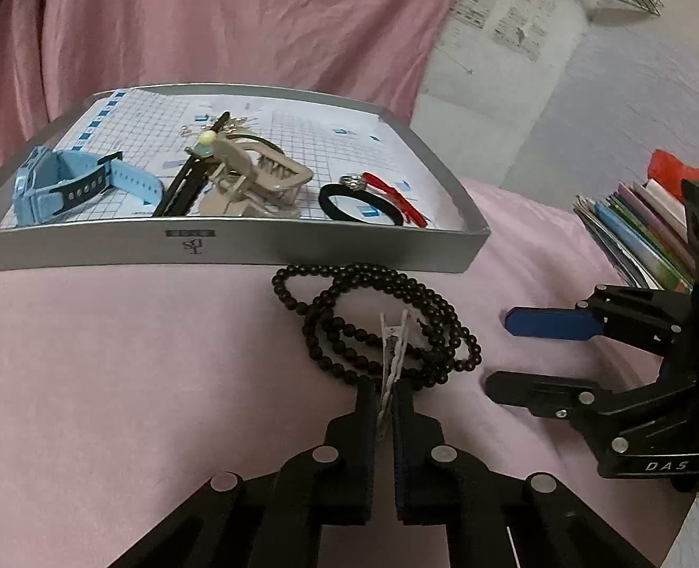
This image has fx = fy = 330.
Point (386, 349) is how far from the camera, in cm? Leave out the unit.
13
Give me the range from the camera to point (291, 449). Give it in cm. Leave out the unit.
10
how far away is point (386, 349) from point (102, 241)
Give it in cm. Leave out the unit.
14
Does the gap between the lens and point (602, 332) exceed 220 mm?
no
